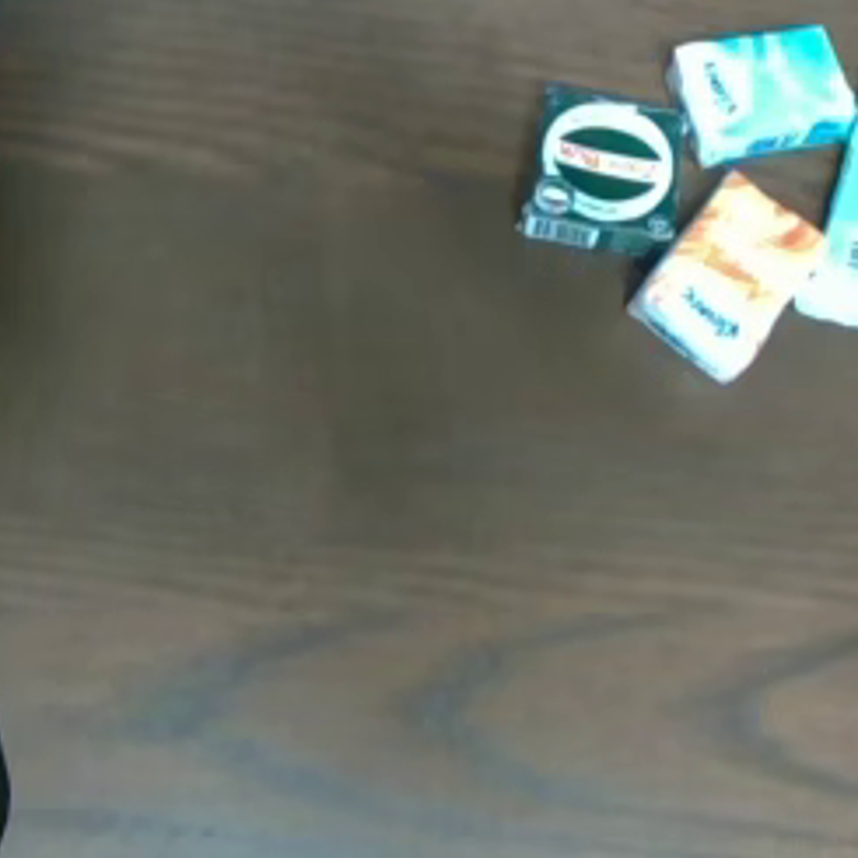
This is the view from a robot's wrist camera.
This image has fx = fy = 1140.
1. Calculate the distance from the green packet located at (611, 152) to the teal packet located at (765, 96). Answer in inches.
~2.9 inches
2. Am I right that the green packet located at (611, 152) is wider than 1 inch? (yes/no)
Yes
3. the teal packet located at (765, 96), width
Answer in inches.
~2.1 inches
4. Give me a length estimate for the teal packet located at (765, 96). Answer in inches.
~2.9 inches
